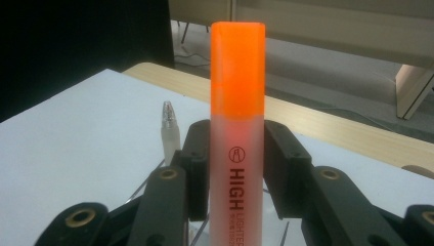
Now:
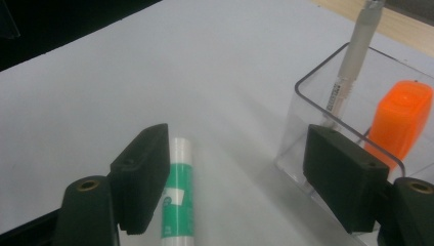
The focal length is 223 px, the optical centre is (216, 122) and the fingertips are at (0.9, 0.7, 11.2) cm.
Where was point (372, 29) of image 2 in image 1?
[176, 142]
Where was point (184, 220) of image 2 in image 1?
out of view
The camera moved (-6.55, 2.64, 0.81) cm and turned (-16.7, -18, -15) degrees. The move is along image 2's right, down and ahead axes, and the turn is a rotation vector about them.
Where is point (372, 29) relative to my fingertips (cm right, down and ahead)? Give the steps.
Match in image 1: (176, 142)
Lens distortion: small
Corrected for the turn = (176, 142) rotated by (16.7, 18, 15) degrees = (251, 75)
Parallax in x = 251 - 372 = -121 px
Pixels from centre = 251 - 216 = 35 px
Depth = (focal length * move right - pixels from centre * move ahead) / parallax = (223 * (-6.55) - 35 * 0.81) / (-121) = (-1460.65 - 28.35) / (-121) = -1489 / (-121) = 12.3 cm
Right of the camera = (x - centre x) * depth / focal length = (372 - 216) * 12.3 / 223 = 8.6 cm
Down from the camera = (y - centre y) * depth / focal length = (29 - 122) * 12.3 / 223 = -5.1 cm
Offset = (right, down, depth) - fingertips = (8.6, -5.1, 12.3) - (0.9, 0.7, 11.2) = (7.7, -5.8, 1.1) cm
Between the fingers? no
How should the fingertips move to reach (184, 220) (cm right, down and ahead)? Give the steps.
Match in image 1: out of view, so can't triangulate
Depth by eye: about 16.6 cm
Right of the camera = (x - centre x) * depth / focal length = (184 - 216) * 16.6 / 223 = -2.4 cm
Down from the camera = (y - centre y) * depth / focal length = (220 - 122) * 16.6 / 223 = 7.3 cm
Offset = (right, down, depth) - fingertips = (-2.4, 7.3, 16.6) - (0.9, 0.7, 11.2) = (-3.3, 6.6, 5.4) cm
Between the fingers? no
